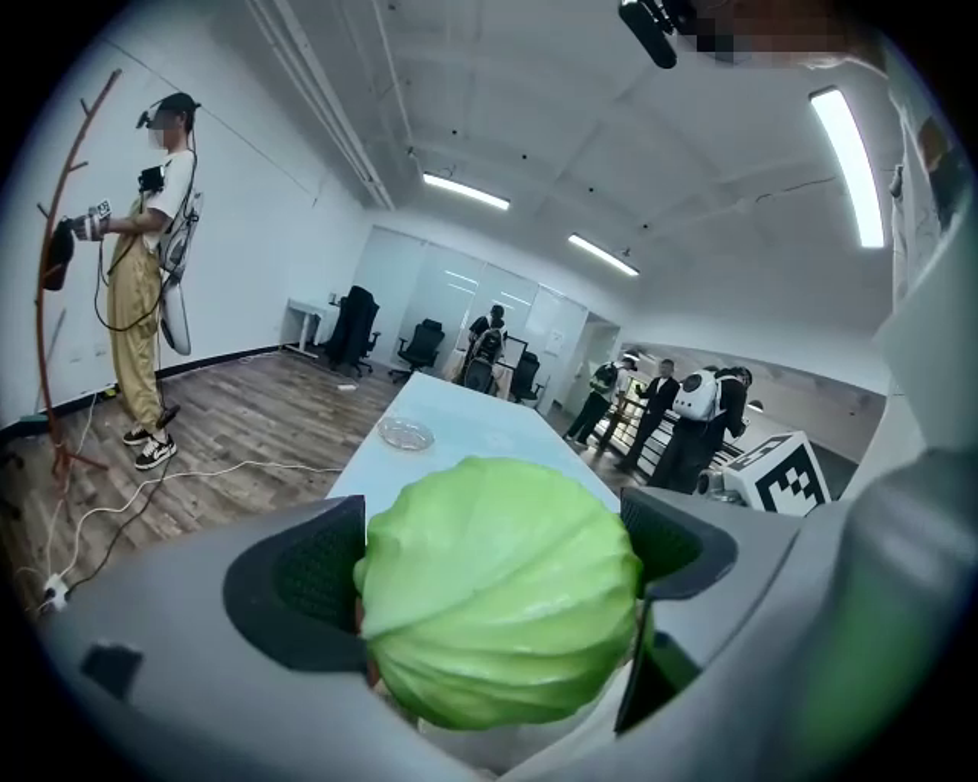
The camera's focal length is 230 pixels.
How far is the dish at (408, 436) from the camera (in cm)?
63.1
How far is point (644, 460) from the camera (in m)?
3.510
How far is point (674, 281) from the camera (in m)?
3.378
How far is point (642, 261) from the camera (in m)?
3.677
